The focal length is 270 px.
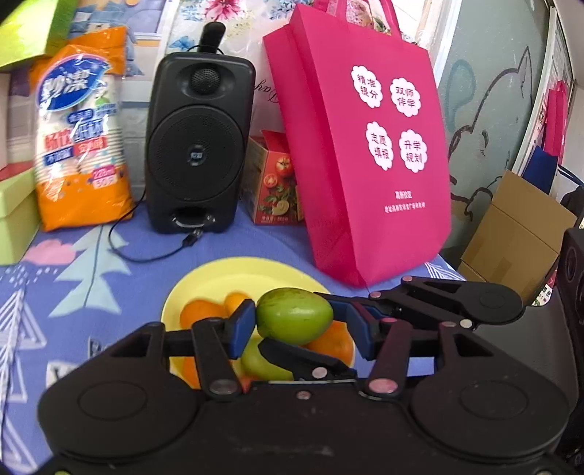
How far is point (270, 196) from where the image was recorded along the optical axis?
15.02 inches

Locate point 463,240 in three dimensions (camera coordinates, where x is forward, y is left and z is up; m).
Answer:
(1.112, -0.764, 0.003)

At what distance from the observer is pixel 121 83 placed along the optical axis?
0.877 ft

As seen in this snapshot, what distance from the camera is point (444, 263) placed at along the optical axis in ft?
1.53

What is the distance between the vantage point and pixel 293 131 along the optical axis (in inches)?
13.22

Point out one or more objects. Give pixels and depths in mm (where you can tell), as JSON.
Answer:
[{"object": "pink bag", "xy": [365, 146], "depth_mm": 334}, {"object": "green oval fruit", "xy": [296, 311], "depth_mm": 139}, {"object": "black speaker", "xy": [197, 146], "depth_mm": 286}, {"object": "red carton", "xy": [274, 183], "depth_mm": 373}, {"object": "loose cable", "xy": [191, 239]}, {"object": "yellow plate", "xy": [204, 285], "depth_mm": 269}]

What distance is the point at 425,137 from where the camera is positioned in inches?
16.42

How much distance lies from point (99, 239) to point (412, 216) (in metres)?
0.45

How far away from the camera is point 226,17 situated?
29.4 cm

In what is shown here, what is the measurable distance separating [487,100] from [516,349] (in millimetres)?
925

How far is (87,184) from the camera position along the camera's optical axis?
261mm

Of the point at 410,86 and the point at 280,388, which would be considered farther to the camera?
the point at 410,86

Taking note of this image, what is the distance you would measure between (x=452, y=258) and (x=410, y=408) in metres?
1.23

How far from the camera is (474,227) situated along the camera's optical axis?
1.12 meters

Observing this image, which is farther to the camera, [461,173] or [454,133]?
[461,173]

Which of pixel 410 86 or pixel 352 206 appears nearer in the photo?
pixel 352 206

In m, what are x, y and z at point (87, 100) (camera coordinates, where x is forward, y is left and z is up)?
(0.225, 0.267, 0.176)

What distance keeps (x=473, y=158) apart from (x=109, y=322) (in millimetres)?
1047
